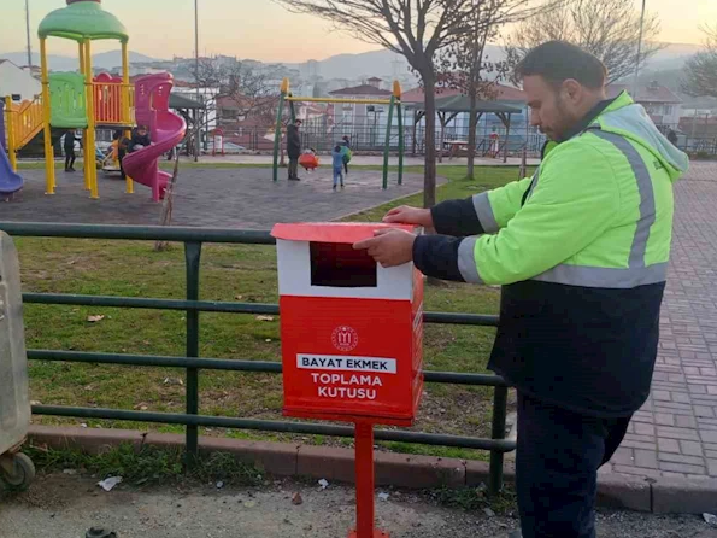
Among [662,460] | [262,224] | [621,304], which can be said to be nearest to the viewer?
[621,304]

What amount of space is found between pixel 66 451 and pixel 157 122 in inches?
606

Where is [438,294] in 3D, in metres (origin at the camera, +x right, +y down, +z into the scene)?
(0.78, 0.25, 7.66)

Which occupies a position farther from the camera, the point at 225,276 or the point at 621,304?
the point at 225,276

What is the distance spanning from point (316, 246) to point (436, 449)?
1668mm

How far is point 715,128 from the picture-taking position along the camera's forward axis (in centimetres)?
6524

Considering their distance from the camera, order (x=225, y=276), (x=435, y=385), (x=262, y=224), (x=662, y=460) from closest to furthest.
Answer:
1. (x=662, y=460)
2. (x=435, y=385)
3. (x=225, y=276)
4. (x=262, y=224)

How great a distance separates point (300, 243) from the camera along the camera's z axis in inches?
99.2

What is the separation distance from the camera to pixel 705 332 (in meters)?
7.03

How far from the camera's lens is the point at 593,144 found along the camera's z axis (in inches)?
87.0

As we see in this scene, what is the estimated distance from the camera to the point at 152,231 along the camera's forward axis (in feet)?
11.0

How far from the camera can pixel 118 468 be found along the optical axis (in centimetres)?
355

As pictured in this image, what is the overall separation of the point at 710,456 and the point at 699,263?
288 inches

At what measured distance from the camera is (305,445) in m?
3.71

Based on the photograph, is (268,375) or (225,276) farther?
(225,276)

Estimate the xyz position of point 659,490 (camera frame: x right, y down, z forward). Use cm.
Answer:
(132, 97, 347)

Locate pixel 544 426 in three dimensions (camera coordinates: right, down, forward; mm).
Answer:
(574, 487, 2433)

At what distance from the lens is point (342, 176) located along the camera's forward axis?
21.4 m

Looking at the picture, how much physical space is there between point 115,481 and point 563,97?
254cm

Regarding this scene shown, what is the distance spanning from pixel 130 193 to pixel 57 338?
12.7 meters

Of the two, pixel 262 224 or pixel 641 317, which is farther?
pixel 262 224

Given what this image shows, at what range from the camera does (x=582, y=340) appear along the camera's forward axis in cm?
230

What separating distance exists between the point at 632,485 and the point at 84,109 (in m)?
16.0
